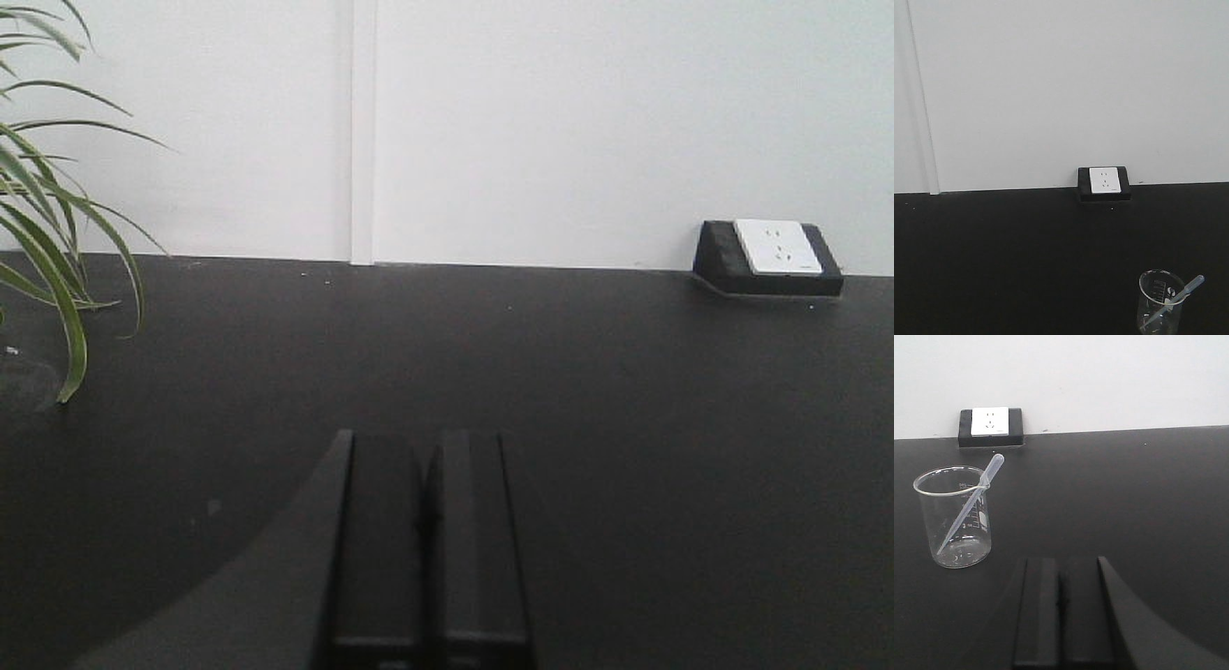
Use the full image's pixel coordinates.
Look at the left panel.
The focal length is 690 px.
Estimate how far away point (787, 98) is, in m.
0.833
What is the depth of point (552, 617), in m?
0.077
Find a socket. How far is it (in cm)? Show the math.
Pixel: (772, 253)
Opposite edges: (742, 247), (812, 247)
Size in the image = 812 − 742 = 70 px
Actual size ≈ 8.9 cm
Distance from the camera = focal length × actual size ÷ size in the image = 690 × 8.9 ÷ 70 = 87.7 cm
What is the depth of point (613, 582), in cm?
36.0
